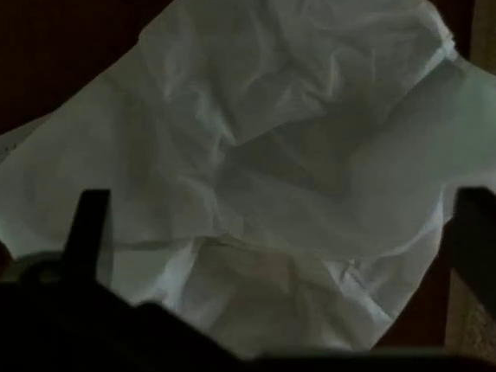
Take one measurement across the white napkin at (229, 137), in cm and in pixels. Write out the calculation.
Real span ≈ 15.4 cm
Edges: (132, 49), (408, 299)
Span in pixels = √((408 - 132)² + (299 - 49)²) = 372 px
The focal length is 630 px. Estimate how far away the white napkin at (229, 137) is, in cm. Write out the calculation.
Depth = focal length · real span / span in pixels = 630 · 15.4 / 372 = 26.1 cm
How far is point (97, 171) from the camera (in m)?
0.261
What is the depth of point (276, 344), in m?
0.282
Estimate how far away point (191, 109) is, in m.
0.250
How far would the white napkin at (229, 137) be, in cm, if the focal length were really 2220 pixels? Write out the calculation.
Depth = focal length · real span / span in pixels = 2220 · 15.4 / 372 = 91.9 cm
